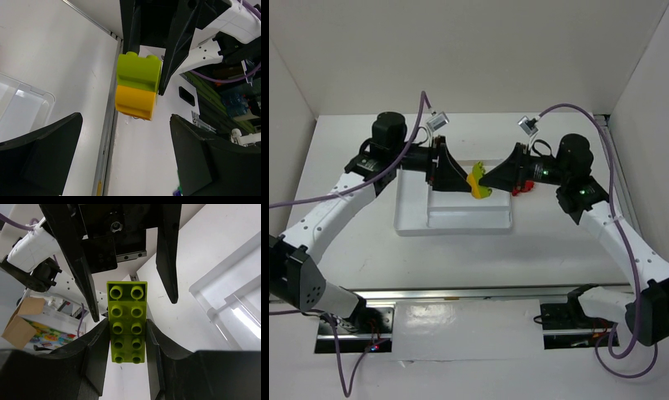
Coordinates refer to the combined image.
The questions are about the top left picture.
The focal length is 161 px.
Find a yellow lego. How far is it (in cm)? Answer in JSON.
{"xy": [135, 101], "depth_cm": 12.5}
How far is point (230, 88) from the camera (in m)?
3.91
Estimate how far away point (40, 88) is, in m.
0.37
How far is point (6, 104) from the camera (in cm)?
34.6
